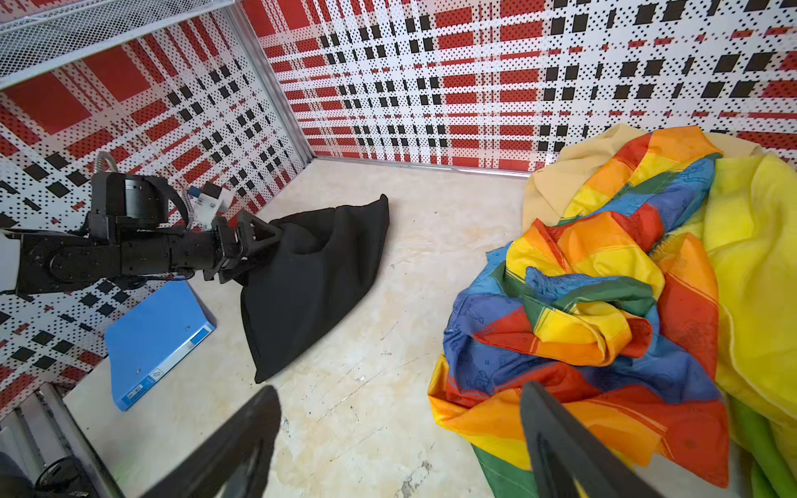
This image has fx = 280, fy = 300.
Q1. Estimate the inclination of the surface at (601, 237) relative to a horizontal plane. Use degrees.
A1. approximately 50°

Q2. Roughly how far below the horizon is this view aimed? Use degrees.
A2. approximately 45°

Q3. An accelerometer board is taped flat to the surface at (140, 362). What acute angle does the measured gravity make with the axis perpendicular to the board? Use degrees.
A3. approximately 2°

